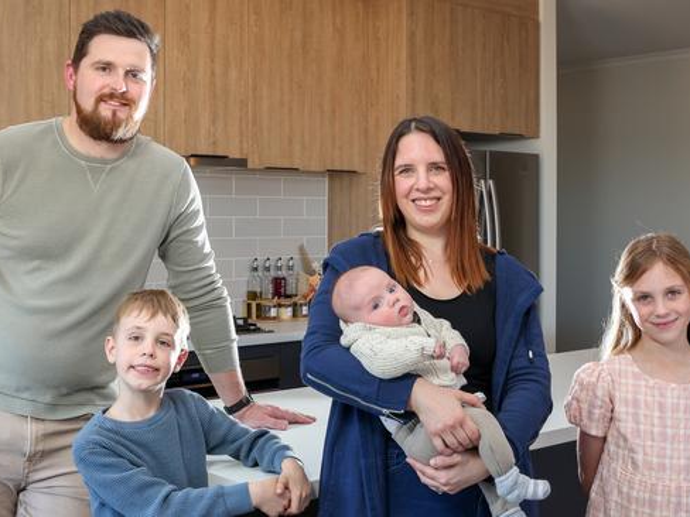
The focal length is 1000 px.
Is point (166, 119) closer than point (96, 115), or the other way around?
point (96, 115)

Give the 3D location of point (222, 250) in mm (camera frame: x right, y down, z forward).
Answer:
(-594, -38, 4863)

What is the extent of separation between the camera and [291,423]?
2220 millimetres

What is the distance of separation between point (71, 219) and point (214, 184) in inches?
113

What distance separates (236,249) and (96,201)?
2.93 metres

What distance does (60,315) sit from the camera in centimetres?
195

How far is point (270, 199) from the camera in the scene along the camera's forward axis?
198 inches

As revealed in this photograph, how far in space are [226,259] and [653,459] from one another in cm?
297

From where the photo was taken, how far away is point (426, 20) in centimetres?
503

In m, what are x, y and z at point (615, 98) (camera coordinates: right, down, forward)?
(2.10, -1.25, 7.73)

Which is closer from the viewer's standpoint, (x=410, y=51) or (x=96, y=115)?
(x=96, y=115)

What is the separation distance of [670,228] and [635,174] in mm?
532

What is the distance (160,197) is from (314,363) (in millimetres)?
564

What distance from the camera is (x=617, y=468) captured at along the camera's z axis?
226cm

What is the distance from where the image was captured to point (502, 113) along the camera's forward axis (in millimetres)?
5420

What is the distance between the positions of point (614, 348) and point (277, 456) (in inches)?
39.7

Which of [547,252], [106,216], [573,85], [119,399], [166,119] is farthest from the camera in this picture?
[573,85]

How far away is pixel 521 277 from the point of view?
185 cm

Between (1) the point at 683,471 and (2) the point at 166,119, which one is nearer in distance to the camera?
(1) the point at 683,471

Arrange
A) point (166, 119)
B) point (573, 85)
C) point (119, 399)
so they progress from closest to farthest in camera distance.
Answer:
point (119, 399) → point (166, 119) → point (573, 85)

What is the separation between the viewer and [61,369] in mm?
1959

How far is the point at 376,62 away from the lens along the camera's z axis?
197 inches

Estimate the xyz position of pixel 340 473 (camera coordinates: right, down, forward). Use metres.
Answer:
(-0.01, 0.38, 1.75)
